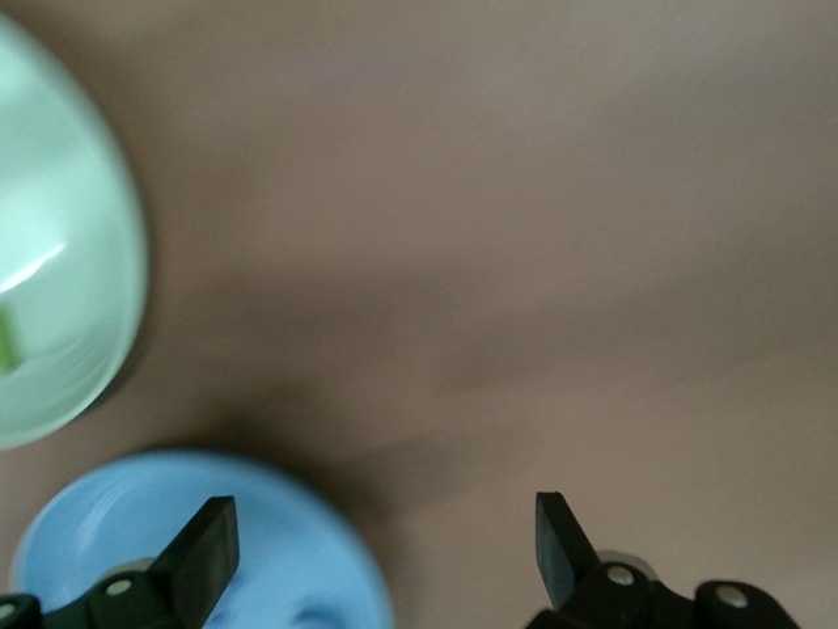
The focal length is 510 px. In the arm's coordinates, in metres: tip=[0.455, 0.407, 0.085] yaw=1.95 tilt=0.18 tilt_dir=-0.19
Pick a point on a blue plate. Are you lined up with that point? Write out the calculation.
Blue plate: at (79, 552)
Going straight down, the gripper lands at: (416, 388)
Error right in the image ~ -0.181 m
Error up in the image ~ -0.092 m
Image right, in the arm's axes = (cos(yaw), sin(yaw)) = (cos(1.95), sin(1.95)) = (-0.370, 0.929)
Image up, in the arm's axes = (-sin(yaw), cos(yaw)) = (-0.929, -0.370)
Move = error right * image right + error up * image up = -0.181 * (-0.370, 0.929) + (-0.092) * (-0.929, -0.370) = (0.152, -0.134) m
New position = tip + move = (0.455, 0.407) + (0.152, -0.134) = (0.607, 0.273) m
Distance to move = sqrt(0.152**2 + (-0.134)**2) = 0.203 m
Lined up (within 0.02 m)? 0.203 >= 0.02, so no
